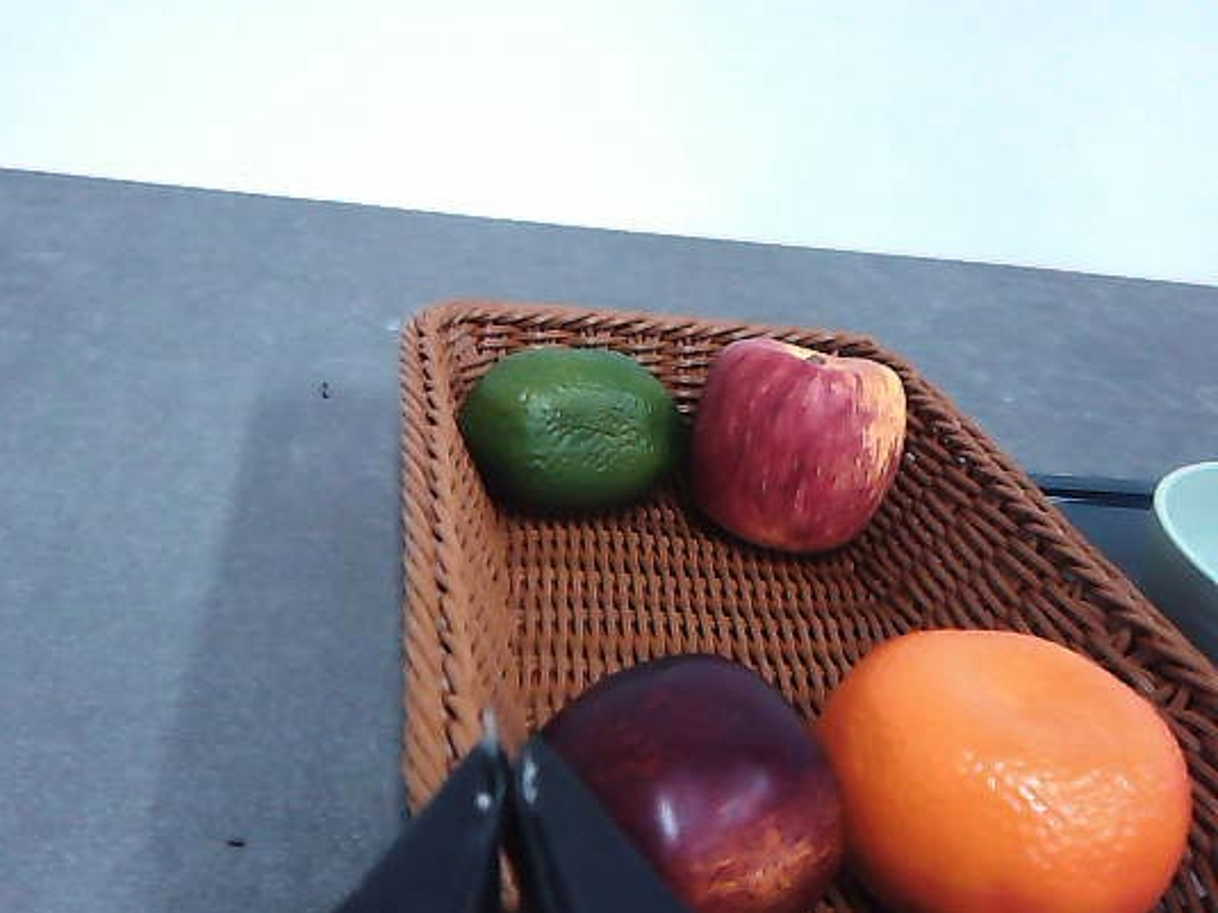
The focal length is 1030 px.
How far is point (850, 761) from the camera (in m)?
0.229
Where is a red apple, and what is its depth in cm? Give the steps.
Position in the image: (800, 429)
Opposite edges: (696, 426), (896, 470)
Size in pixels = sqrt((896 - 696)^2 + (470 - 426)^2) = 205 px
True size: about 6.8 cm
Distance from the camera = focal length * true size / size in pixels = 1030 * 6.8 / 205 = 34.2 cm
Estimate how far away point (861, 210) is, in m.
0.733
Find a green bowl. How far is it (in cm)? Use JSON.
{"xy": [1180, 570], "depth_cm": 31.3}
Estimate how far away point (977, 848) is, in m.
0.208
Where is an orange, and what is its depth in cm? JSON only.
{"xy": [1014, 786], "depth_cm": 20.9}
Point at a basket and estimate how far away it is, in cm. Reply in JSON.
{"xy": [527, 606], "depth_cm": 32.9}
